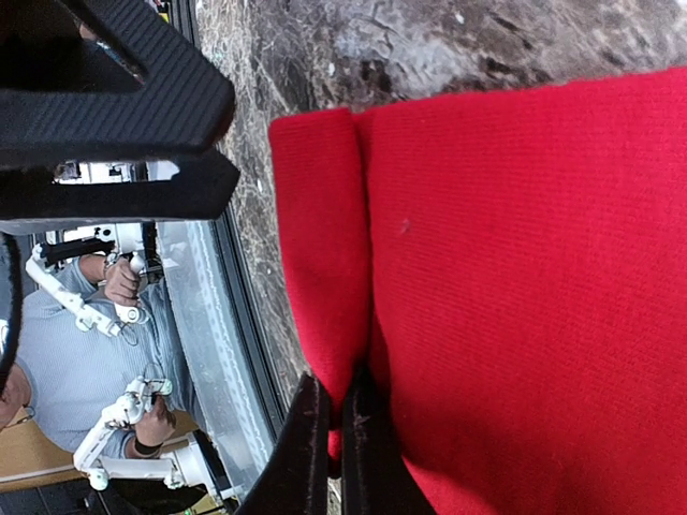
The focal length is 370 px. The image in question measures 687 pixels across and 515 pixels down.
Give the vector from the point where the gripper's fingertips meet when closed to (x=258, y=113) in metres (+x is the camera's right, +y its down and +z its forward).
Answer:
(-0.028, -0.083, 0.045)

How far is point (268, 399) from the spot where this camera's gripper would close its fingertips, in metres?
0.124

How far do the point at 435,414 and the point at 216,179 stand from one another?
0.073m

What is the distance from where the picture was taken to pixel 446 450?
0.210 feet

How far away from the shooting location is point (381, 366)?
7.6cm

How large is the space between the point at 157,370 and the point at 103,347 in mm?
156

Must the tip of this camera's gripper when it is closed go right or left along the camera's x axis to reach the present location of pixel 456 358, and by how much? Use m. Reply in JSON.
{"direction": "right", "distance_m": 0.020}

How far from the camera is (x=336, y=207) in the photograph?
7.3 centimetres

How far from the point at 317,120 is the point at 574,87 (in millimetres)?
47

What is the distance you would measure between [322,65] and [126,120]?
0.055m

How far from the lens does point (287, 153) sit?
0.238 feet

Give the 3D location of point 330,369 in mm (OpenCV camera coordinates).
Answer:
(-1, 24, 76)

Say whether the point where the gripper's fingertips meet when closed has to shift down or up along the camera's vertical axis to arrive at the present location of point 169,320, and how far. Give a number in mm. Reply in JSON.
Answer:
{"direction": "down", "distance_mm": 124}

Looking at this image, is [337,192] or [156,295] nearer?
[337,192]

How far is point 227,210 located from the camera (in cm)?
18.3

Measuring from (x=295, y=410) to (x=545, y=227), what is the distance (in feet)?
0.165

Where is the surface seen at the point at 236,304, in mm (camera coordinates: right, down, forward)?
(-55, 26, 204)

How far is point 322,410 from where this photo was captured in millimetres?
63

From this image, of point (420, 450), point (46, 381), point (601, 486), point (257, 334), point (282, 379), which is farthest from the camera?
point (46, 381)

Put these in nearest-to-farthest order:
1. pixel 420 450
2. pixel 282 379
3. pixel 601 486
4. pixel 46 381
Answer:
pixel 601 486 → pixel 420 450 → pixel 282 379 → pixel 46 381

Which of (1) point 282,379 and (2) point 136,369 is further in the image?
(2) point 136,369

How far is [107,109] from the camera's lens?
1.85 inches

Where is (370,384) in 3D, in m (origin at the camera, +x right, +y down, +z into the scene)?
(0.008, 0.025, 0.070)

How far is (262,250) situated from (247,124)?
2.02 inches

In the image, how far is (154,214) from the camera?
0.082 meters

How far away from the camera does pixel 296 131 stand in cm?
7.0

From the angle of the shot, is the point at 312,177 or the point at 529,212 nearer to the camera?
the point at 529,212
